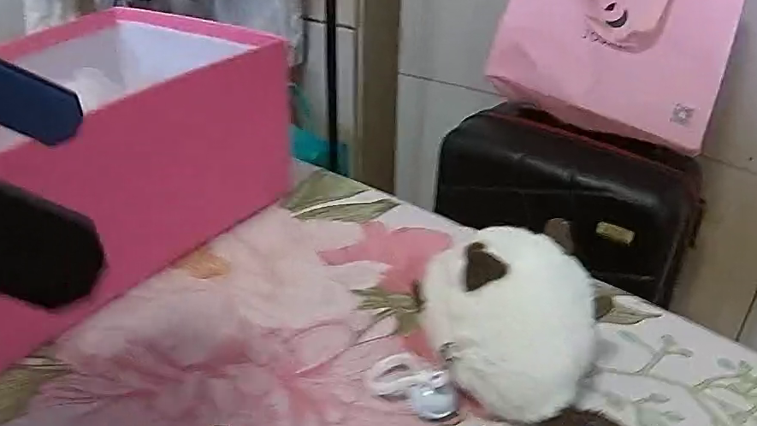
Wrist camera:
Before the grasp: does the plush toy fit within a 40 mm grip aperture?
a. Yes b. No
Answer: b. No
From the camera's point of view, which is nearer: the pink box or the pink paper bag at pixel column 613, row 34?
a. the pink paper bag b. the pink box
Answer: b. the pink box
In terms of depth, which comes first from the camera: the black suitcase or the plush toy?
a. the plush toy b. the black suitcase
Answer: a. the plush toy
